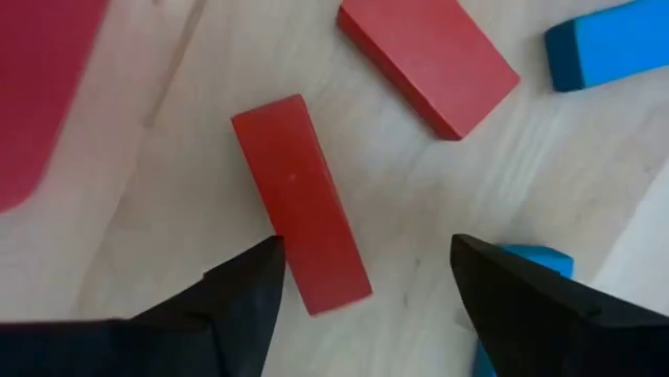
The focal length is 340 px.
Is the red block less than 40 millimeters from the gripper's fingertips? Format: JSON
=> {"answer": true}
